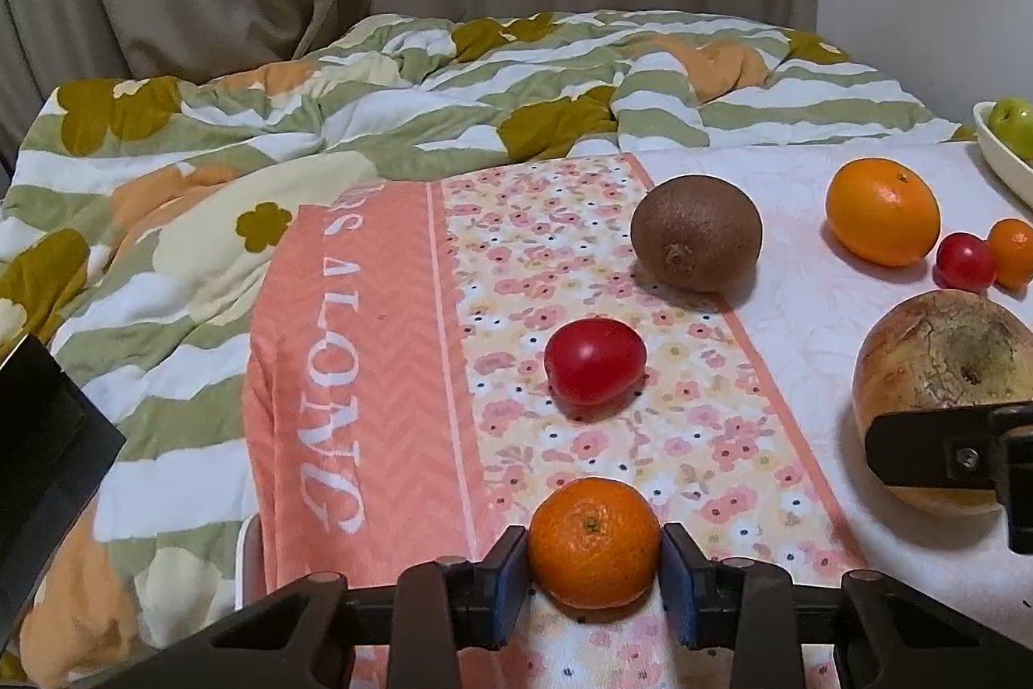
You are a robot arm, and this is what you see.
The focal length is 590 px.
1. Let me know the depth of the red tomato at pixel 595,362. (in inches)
It's about 7.4 inches away.
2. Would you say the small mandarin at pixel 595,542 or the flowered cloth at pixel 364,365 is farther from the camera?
the flowered cloth
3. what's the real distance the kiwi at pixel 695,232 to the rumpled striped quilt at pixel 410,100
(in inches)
About 27.0 inches.
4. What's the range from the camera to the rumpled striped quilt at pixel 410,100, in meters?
0.709 meters, roughly.
